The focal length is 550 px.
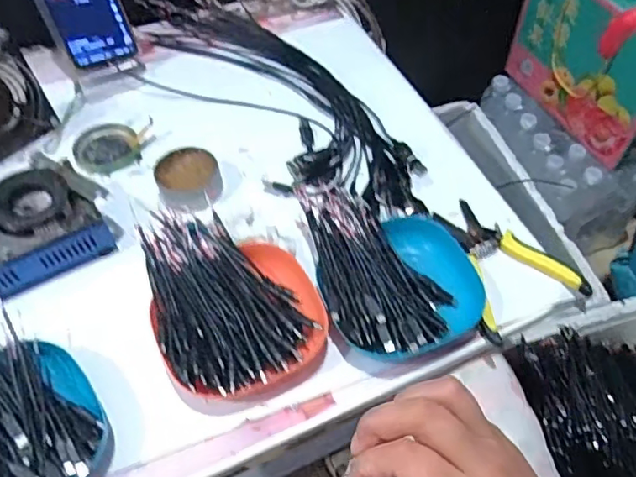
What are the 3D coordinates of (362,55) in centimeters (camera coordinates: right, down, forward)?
(6.2, -22.4, 73.0)

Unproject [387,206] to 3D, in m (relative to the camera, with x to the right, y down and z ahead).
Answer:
(0.075, -0.030, 0.569)

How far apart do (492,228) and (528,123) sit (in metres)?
0.586

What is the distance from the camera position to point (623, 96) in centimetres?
88.7

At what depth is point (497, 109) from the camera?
3.657 feet

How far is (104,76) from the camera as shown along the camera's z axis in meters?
0.701

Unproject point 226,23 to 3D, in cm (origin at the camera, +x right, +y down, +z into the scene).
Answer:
(-11.1, -26.8, 77.4)

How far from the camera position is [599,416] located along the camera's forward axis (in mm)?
629

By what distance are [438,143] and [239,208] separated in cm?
23.3

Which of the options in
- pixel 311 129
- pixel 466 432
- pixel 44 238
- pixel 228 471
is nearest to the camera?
pixel 466 432

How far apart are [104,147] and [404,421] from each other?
0.512 meters

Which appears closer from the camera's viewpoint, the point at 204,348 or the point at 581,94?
the point at 204,348

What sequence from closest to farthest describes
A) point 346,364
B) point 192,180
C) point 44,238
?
1. point 346,364
2. point 44,238
3. point 192,180

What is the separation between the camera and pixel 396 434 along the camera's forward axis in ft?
0.816

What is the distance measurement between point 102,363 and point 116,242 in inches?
5.10

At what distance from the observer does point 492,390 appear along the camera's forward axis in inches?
18.70

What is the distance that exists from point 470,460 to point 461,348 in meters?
0.240

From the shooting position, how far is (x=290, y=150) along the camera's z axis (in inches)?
25.03

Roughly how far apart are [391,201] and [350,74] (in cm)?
20.5

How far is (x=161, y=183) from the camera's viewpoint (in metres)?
0.592

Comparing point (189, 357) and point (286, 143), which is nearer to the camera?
point (189, 357)

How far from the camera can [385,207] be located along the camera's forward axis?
1.870 ft

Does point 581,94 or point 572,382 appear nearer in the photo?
point 572,382
